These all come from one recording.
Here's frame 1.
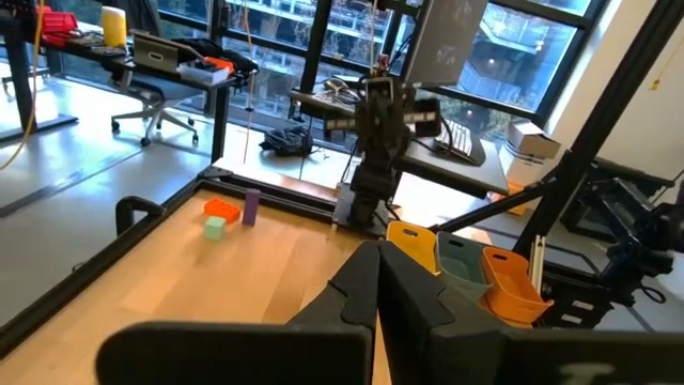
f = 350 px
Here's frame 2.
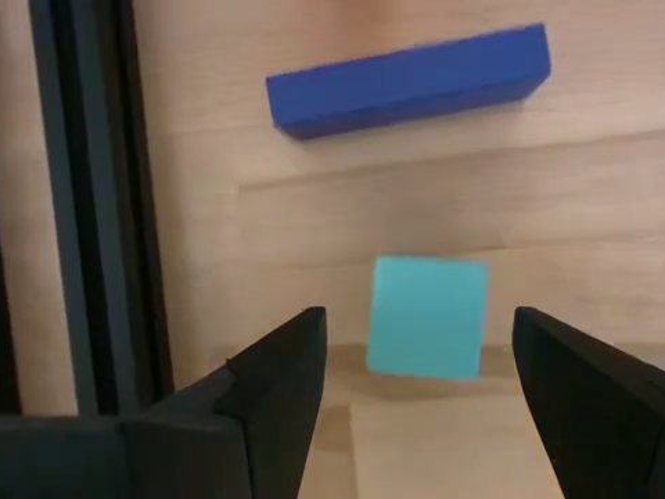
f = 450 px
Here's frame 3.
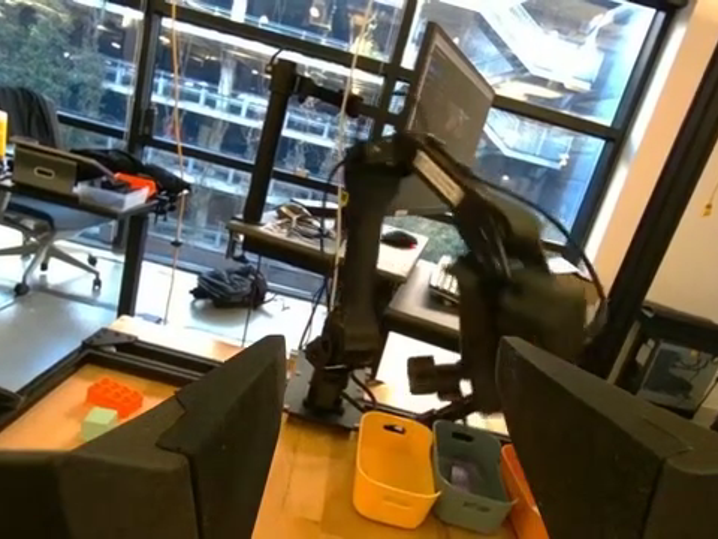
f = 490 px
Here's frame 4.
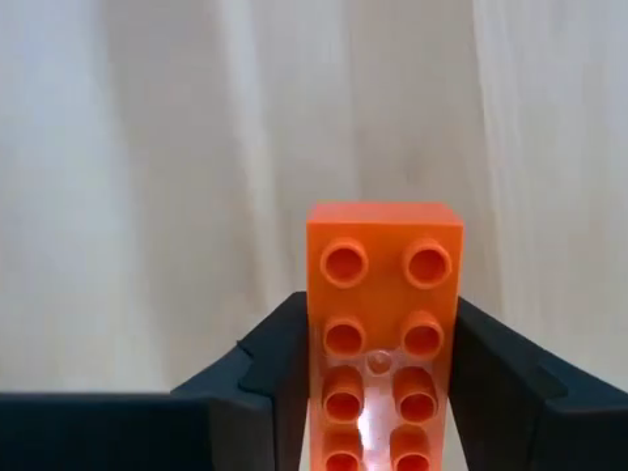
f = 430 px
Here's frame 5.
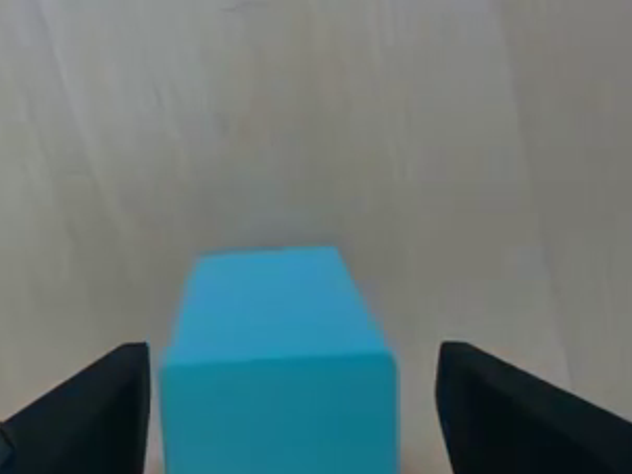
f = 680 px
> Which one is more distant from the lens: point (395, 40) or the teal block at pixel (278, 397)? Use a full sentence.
Between point (395, 40) and the teal block at pixel (278, 397), the one lying at greater depth is point (395, 40).
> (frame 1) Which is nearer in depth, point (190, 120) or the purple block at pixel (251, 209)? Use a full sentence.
Out of point (190, 120) and the purple block at pixel (251, 209), closest to the camera is the purple block at pixel (251, 209).
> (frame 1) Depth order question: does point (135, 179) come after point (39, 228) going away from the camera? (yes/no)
yes
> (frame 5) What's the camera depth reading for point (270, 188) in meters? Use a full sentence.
From where the picture was taken, point (270, 188) is about 0.15 metres away.
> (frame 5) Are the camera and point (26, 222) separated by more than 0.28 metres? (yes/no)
no
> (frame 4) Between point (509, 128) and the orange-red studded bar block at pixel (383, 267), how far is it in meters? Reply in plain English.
Straight-line distance, the orange-red studded bar block at pixel (383, 267) to point (509, 128): 0.11 metres.
